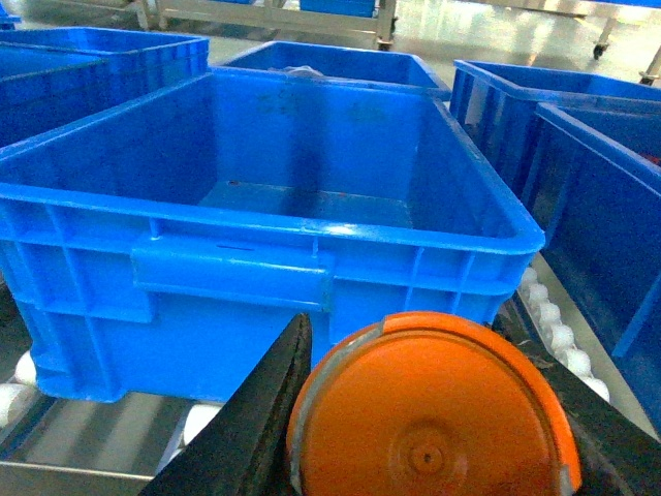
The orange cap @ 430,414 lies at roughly 63 millimetres from the camera.
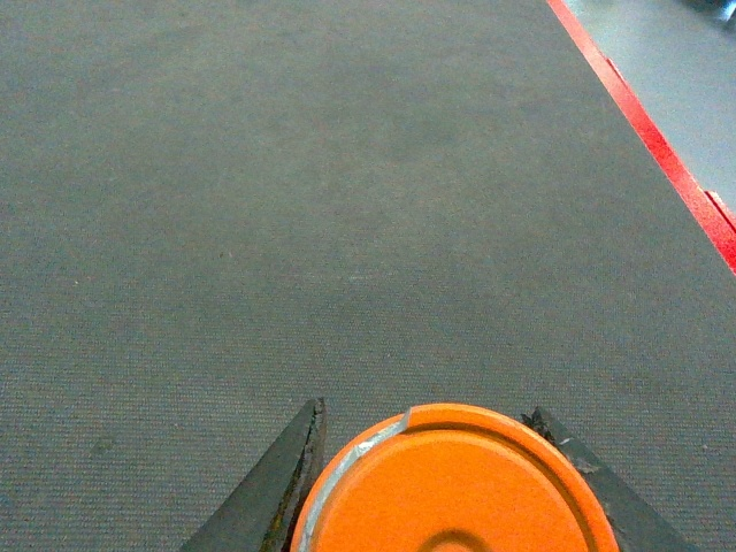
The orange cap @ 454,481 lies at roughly 66 millimetres from the camera.
